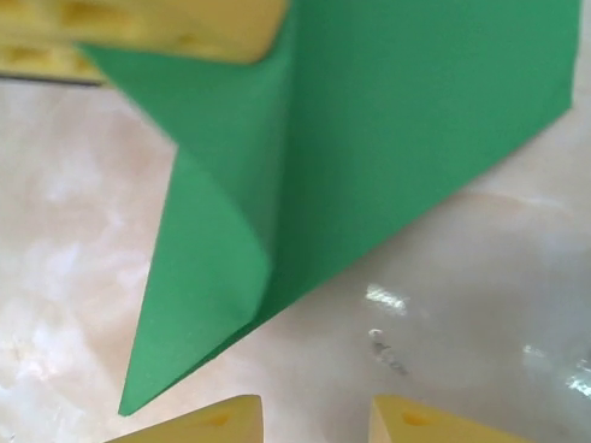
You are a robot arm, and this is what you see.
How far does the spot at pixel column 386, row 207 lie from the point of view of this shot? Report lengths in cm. 12.7 centimetres
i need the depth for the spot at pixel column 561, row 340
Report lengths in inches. 4.4 inches
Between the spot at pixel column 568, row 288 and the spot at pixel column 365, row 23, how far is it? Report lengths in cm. 8.8 centimetres
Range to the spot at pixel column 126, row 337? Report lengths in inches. 5.8 inches
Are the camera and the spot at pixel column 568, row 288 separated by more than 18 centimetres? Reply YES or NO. NO
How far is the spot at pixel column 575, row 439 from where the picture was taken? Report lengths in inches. 4.2 inches
